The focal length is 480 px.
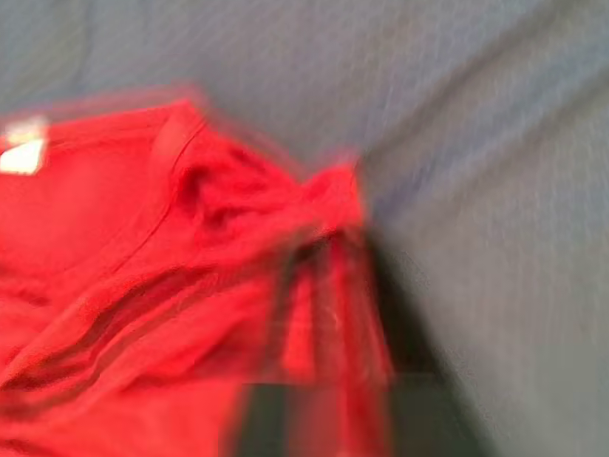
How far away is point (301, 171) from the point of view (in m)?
0.238

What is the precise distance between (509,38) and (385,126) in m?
0.067

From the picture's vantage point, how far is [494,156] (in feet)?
0.712

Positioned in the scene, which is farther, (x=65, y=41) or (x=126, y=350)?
(x=65, y=41)

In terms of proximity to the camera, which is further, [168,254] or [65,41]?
[65,41]

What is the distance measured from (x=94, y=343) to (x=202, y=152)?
0.335ft

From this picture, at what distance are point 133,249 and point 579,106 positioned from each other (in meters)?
0.208

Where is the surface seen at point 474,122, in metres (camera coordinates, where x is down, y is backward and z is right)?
(-0.048, -0.219, 0.077)

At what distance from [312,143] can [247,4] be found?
0.081m

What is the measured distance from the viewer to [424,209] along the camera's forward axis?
0.736 feet

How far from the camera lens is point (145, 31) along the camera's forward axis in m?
0.255

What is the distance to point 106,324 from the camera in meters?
0.215

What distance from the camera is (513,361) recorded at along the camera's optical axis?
21.7cm

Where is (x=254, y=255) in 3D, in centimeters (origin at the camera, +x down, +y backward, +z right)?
(1.1, -19.6, -2.1)

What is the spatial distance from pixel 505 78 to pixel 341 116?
76 mm

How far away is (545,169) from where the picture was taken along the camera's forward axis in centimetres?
21.3

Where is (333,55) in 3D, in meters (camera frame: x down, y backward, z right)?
(-0.085, -0.235, 0.014)

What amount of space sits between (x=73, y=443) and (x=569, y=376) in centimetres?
23.0

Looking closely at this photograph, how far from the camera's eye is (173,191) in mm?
208

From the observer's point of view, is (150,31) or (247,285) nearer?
(247,285)

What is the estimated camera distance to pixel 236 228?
0.666 feet
